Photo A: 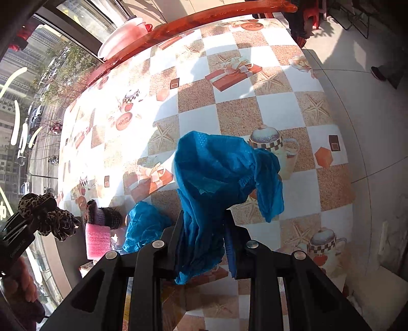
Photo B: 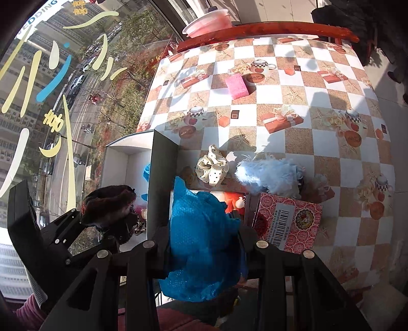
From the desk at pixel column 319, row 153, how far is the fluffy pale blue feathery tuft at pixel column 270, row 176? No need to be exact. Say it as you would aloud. fifteen centimetres
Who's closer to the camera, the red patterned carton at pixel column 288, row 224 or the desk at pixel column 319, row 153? the red patterned carton
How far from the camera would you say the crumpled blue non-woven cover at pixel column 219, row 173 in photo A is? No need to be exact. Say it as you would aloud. nine centimetres
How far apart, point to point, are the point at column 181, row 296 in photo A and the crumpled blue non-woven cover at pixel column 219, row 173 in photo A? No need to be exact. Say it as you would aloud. twenty-six centimetres
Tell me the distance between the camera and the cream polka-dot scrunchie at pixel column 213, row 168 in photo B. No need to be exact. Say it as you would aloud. twenty-nine centimetres
